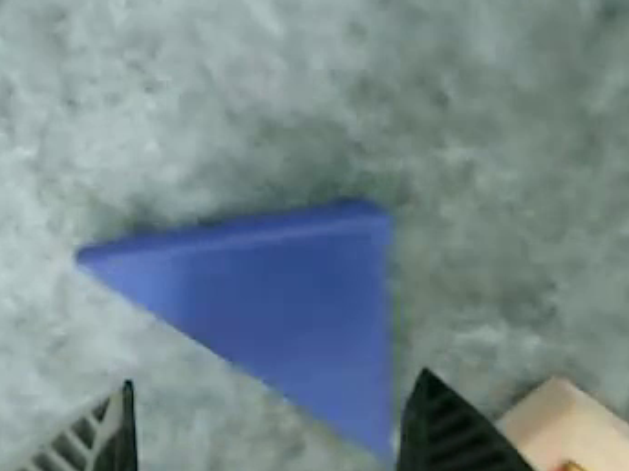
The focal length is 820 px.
Give me the range from the camera to point (501, 170).
About 13.9 centimeters.
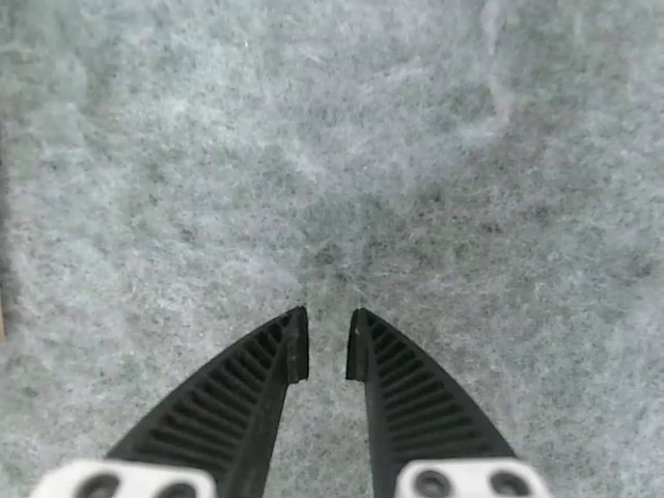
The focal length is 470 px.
Give me the range from the camera to point (230, 33).
About 12.6 centimeters.
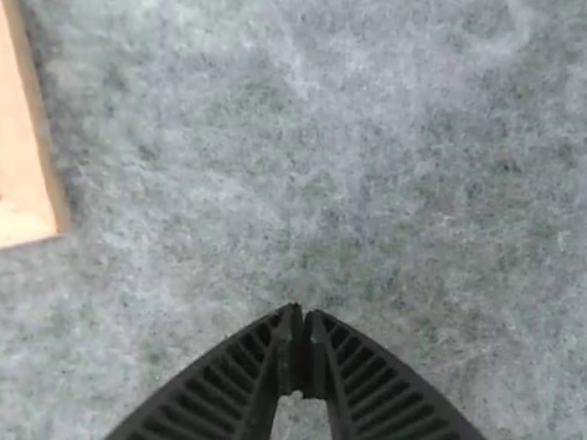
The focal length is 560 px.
Give me the range from the camera to point (576, 229).
About 13.6 centimeters.
